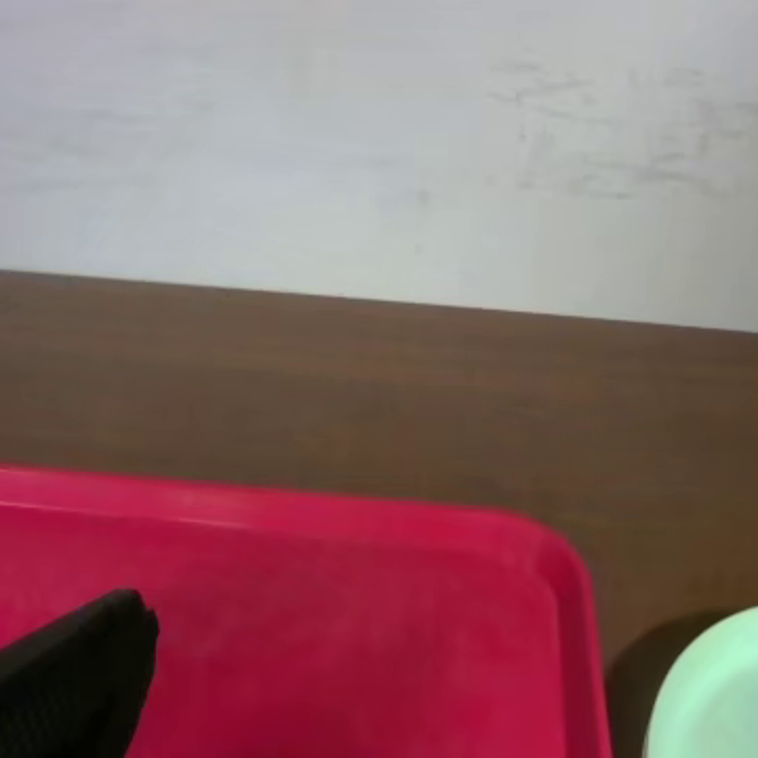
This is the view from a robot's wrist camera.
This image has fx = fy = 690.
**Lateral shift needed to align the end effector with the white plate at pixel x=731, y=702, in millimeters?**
101 millimeters right

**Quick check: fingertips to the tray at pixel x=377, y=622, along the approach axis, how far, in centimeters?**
Roughly 15.9 centimeters

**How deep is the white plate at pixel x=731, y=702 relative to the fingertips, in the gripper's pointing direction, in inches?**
Roughly 4.7 inches

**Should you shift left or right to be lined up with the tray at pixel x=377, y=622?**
Left

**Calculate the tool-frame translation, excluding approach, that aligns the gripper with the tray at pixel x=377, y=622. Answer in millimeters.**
45 millimeters left; 155 millimeters down

